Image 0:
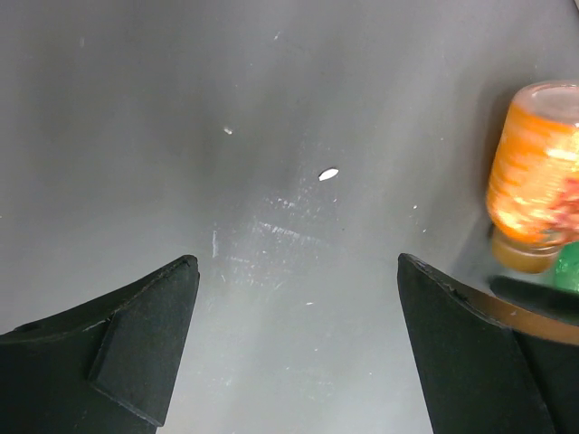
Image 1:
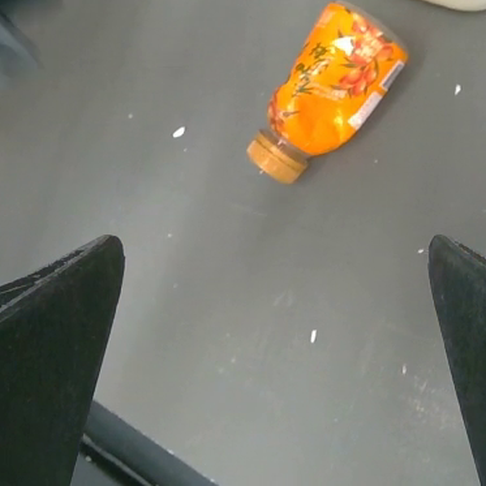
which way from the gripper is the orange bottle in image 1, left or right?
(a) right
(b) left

(a)

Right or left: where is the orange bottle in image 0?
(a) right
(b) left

(a)

